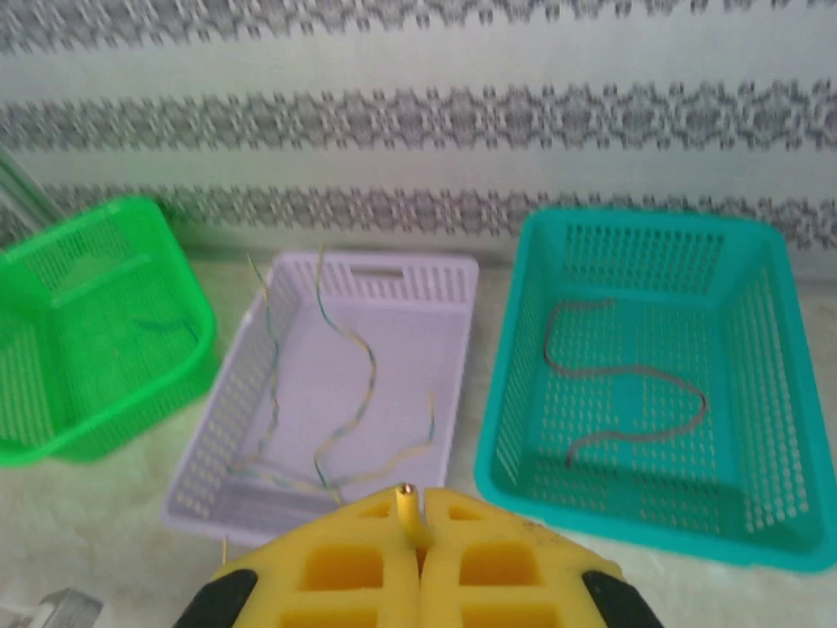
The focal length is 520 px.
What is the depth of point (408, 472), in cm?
53.3
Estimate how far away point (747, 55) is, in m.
0.449
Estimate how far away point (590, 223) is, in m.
0.581
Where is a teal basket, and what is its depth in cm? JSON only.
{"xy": [739, 489], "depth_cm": 46.7}
